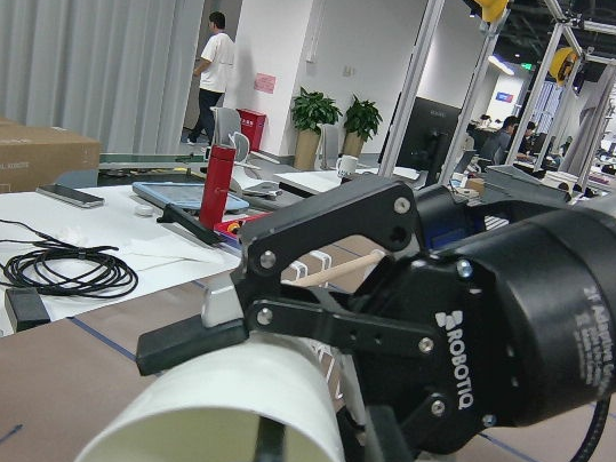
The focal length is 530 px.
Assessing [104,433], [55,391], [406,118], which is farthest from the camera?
[406,118]

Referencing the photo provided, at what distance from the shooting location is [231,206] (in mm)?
1538

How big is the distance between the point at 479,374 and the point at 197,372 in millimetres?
106

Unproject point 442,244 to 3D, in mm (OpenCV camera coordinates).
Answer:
(65, 6, 258)

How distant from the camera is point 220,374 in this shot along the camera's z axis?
0.493 ft

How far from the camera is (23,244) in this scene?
3.446 ft

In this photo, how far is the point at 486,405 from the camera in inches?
7.83

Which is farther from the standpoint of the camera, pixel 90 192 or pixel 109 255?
pixel 90 192

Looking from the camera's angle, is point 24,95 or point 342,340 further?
point 24,95

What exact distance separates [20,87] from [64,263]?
3081 millimetres

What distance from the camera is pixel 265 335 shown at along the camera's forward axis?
0.614 feet

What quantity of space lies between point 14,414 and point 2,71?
355.0 cm

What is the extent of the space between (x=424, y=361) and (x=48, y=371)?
0.525 meters

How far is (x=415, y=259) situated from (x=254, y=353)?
0.215ft

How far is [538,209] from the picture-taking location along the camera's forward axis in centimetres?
22.1

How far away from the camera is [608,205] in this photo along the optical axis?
0.679 ft

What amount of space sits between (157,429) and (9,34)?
12.810ft

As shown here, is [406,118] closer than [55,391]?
No

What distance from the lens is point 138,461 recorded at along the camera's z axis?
0.535 ft

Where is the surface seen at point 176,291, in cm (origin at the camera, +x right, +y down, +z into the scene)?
(-21.3, 9.7, 85.1)

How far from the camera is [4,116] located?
347.6 centimetres

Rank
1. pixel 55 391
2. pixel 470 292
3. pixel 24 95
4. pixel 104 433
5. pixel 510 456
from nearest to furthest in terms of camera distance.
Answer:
1. pixel 104 433
2. pixel 470 292
3. pixel 55 391
4. pixel 510 456
5. pixel 24 95

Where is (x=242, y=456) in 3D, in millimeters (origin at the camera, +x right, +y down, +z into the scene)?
(-22, 76, 175)
